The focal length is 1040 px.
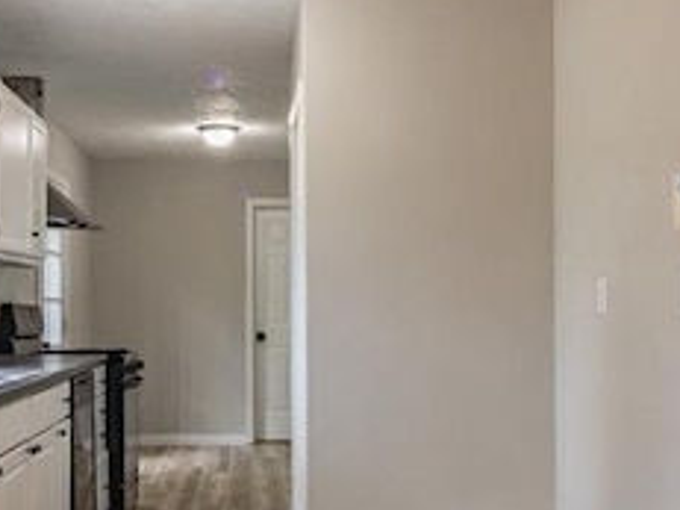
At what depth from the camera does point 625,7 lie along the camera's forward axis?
10.9 ft

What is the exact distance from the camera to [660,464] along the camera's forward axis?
117 inches

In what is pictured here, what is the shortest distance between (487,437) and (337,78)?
1451 millimetres

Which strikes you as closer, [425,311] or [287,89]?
[425,311]

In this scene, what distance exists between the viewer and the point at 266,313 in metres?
9.07

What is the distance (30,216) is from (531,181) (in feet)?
7.33

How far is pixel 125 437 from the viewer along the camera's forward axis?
5.51 meters

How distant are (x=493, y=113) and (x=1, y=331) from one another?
2.71m

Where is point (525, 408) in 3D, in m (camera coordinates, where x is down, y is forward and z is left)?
(0.58, 3.97, -0.68)

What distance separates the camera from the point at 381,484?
12.8 ft

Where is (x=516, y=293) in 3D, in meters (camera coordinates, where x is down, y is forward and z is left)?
(0.15, 4.00, -0.64)

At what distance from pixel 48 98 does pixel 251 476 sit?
289 centimetres

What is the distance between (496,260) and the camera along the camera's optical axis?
4.00 meters

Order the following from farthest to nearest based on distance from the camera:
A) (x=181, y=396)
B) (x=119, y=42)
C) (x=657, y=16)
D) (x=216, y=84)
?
(x=181, y=396) → (x=216, y=84) → (x=119, y=42) → (x=657, y=16)

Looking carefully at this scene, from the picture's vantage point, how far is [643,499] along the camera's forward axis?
3.10 m

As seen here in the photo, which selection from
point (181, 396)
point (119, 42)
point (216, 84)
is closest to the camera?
point (119, 42)

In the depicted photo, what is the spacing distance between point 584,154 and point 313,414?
1309mm

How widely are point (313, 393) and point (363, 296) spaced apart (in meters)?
0.41

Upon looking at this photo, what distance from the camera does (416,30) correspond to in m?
4.03

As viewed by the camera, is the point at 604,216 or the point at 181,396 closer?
the point at 604,216

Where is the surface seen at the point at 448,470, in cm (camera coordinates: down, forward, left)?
(81, 392, -40)

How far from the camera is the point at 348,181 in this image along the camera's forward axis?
3970 mm

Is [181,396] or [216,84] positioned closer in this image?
[216,84]
